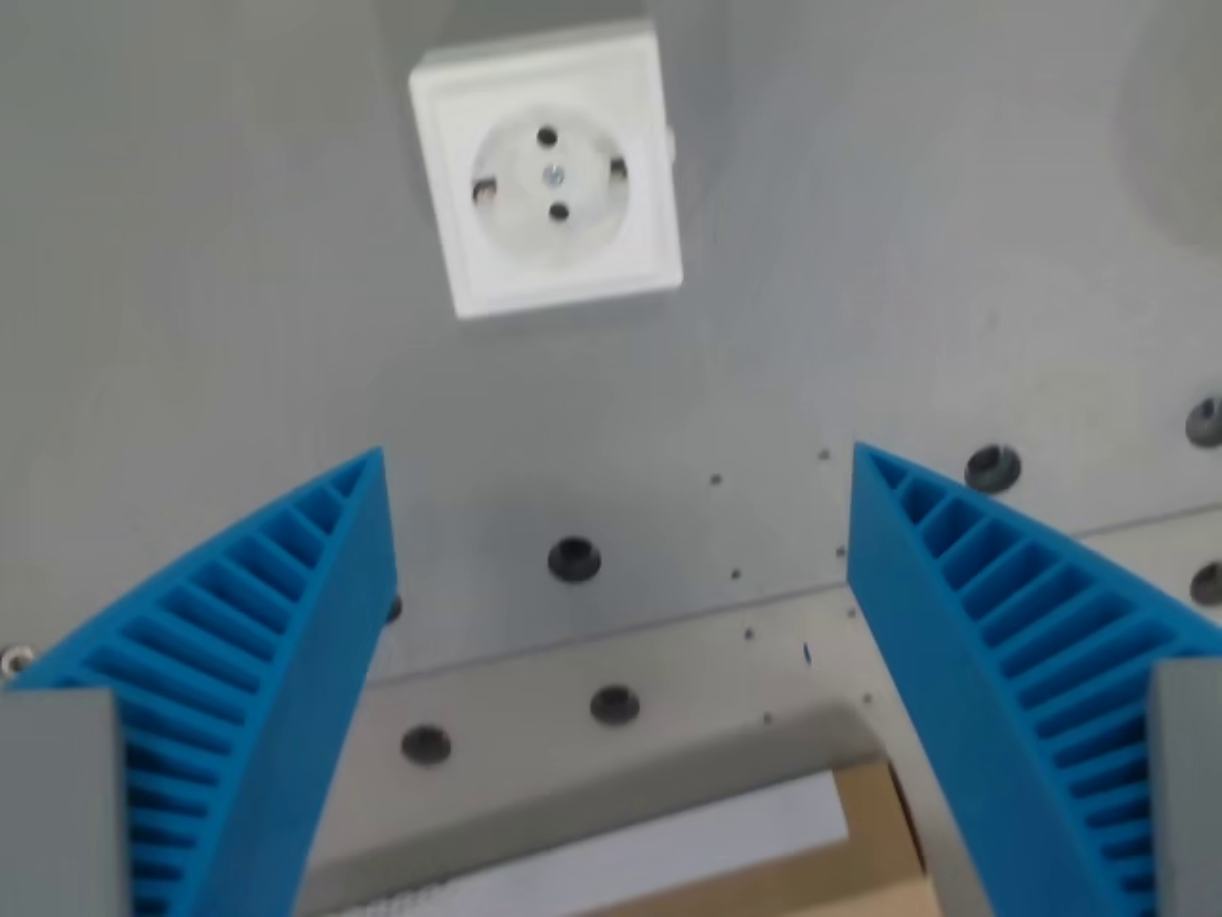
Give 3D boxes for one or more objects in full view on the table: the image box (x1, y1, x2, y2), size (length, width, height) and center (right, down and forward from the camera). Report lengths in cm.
- white power socket: [409, 21, 682, 319], [6.4, 6.1, 4.9], [-1.5, -8.0, 31.2] cm

